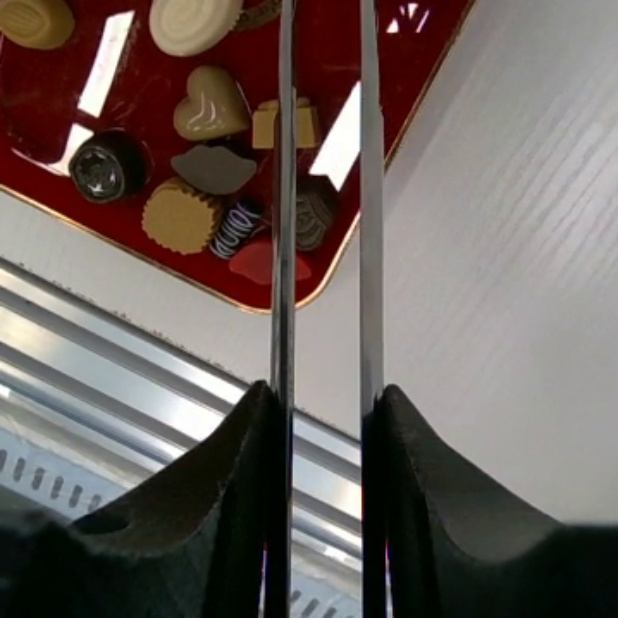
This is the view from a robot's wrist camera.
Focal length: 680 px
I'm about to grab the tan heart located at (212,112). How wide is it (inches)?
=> Something like 1.0in.
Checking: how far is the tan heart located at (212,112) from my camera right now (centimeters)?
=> It's roughly 25.2cm from the lens.
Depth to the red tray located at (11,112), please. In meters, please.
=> Close to 0.273m.
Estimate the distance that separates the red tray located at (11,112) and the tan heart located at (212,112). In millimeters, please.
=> Estimated: 89mm.
